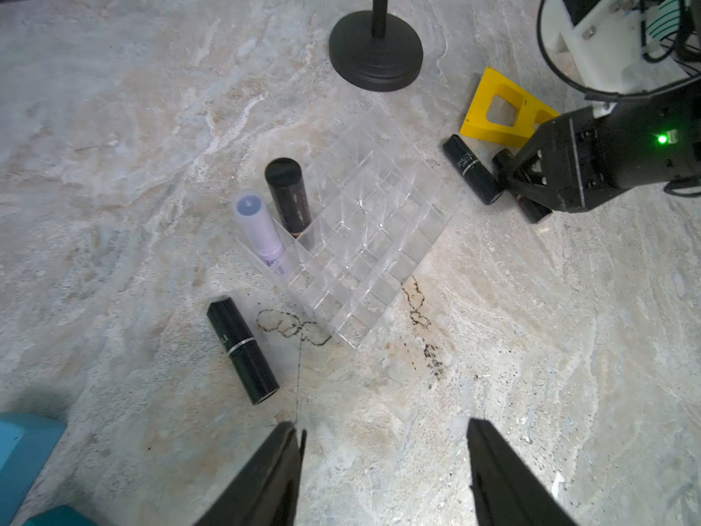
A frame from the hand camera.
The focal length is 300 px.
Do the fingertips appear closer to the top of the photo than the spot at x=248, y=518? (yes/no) Yes
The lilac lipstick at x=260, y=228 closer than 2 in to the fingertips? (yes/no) No
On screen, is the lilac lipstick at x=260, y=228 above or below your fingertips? Above
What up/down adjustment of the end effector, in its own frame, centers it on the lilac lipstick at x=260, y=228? 1.3 in up
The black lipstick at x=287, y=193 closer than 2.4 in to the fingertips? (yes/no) No
